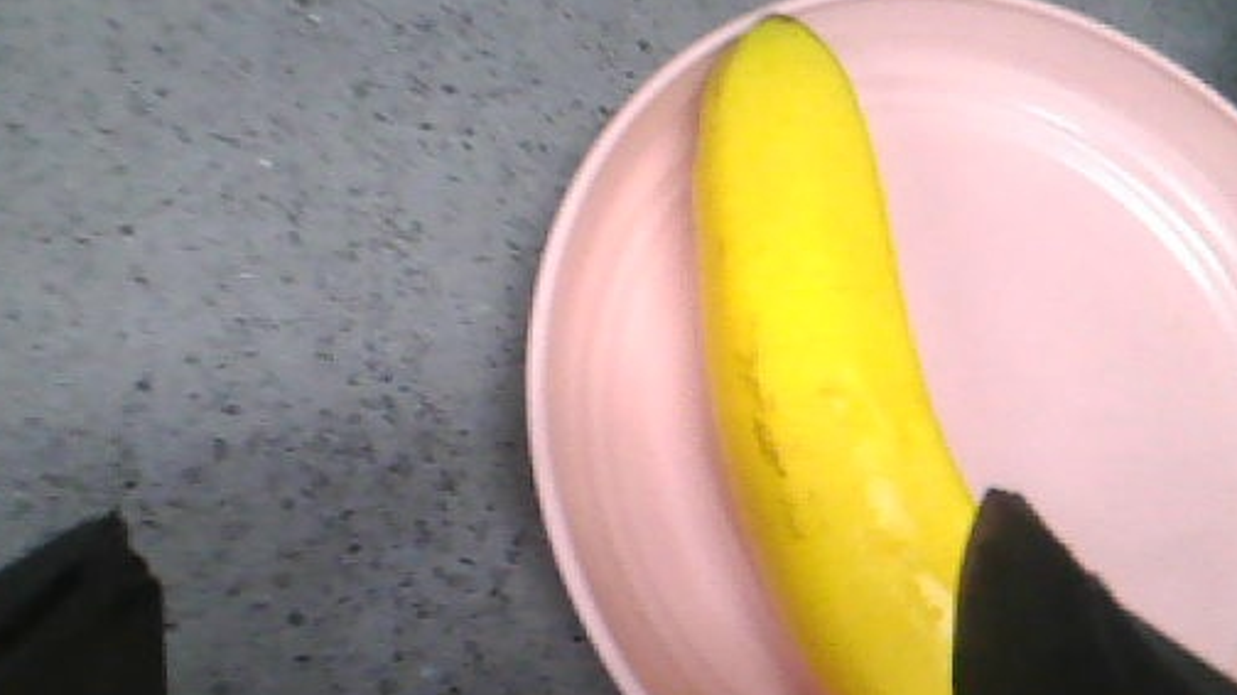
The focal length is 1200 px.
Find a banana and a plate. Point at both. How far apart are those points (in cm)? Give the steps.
Banana: at (816, 384), depth ~ 21.7 cm
Plate: at (1135, 359), depth ~ 27.6 cm
Difference in the image plane ~ 8.3 cm
Depth difference = 27.6 - 21.7 = 5.9 cm
Distance = sqrt(difference in the image plane**2 + depth difference**2) = sqrt(8.3**2 + 5.9**2) = 10.2 cm
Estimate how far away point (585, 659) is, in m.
0.234
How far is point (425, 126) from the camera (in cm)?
26.3
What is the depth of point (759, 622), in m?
0.235
